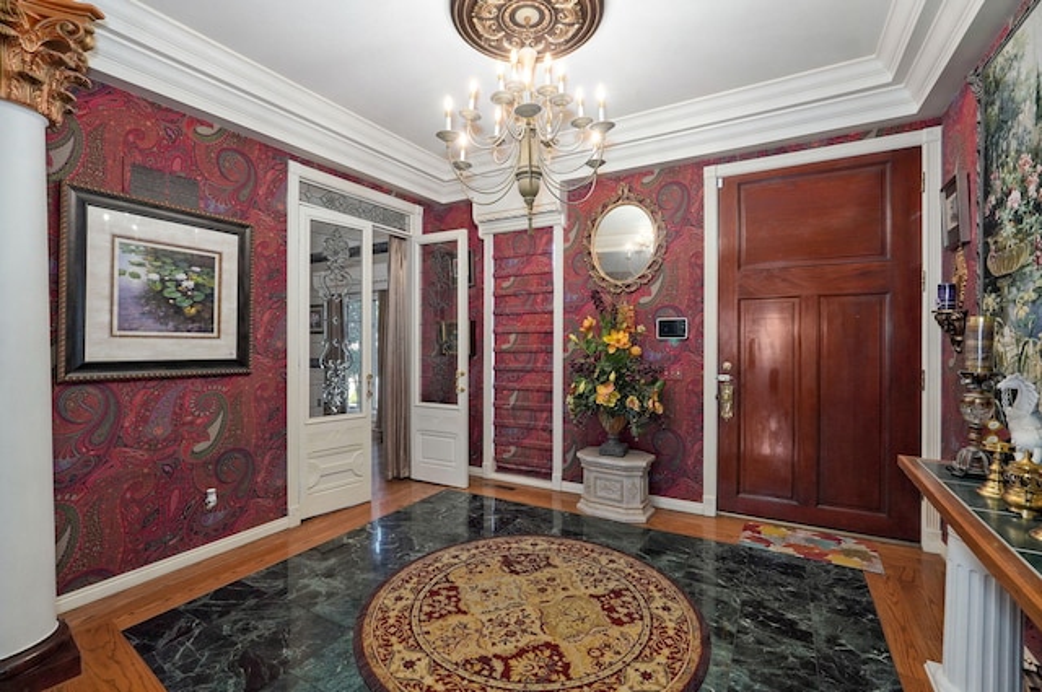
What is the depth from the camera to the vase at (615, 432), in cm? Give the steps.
Edges: (613, 416), (614, 457)
Actual size parallel to the image plane ≈ 31.5 cm
Size in the image = sqrt((614 - 613)^2 + (457 - 416)^2) = 41 px
Focal length ≈ 480 px
Depth = focal length * actual size / size in the image = 480 * 31.5 / 41 = 368.8 cm
